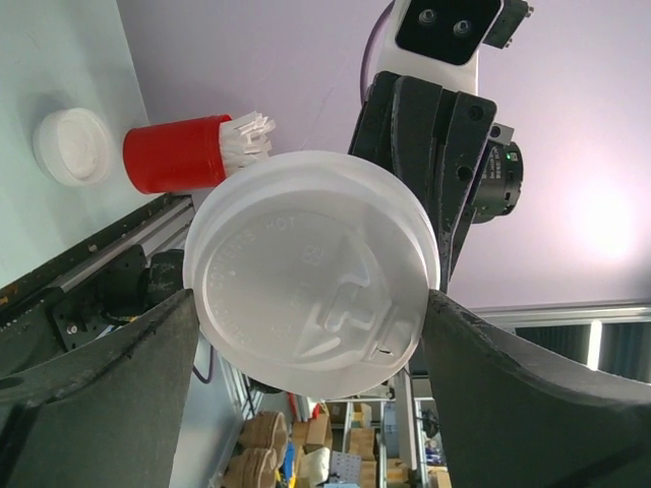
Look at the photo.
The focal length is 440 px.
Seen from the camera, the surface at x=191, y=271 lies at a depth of 14cm.
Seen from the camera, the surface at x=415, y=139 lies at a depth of 20cm.
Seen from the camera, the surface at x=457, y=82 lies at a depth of 23cm.
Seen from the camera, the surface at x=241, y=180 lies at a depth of 14cm.
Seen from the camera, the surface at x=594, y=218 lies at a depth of 76cm.
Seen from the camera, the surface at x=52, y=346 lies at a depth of 48cm.
